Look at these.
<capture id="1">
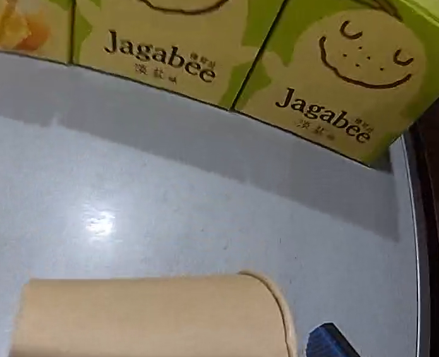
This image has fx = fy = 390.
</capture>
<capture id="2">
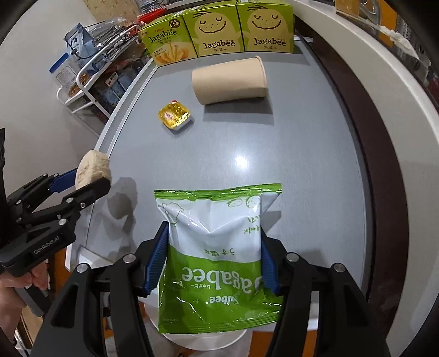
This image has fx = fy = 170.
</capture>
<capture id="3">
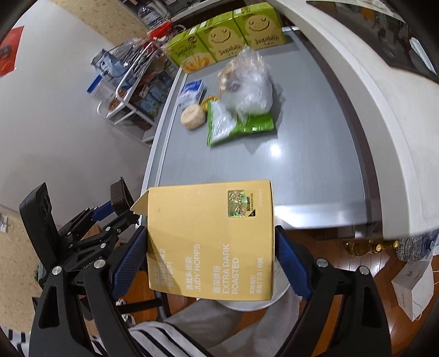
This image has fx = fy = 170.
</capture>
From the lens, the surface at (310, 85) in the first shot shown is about 0.21 m away.
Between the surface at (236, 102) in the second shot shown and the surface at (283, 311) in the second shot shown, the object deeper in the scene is the surface at (236, 102) in the second shot shown.
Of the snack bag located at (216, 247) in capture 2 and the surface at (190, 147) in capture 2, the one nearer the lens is the snack bag located at (216, 247) in capture 2.
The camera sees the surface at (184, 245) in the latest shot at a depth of 0.10 m.
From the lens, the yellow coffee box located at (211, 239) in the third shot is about 0.10 m away.
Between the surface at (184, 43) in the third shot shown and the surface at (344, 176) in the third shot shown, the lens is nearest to the surface at (344, 176) in the third shot shown.
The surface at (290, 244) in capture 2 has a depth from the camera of 0.13 m.
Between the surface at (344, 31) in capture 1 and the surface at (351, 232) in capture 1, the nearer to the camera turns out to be the surface at (344, 31) in capture 1.
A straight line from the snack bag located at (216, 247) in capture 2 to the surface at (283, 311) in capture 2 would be 0.06 m long.
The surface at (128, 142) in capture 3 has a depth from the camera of 0.79 m.
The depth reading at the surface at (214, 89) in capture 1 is 0.23 m.
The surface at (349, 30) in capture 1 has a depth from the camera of 0.18 m.
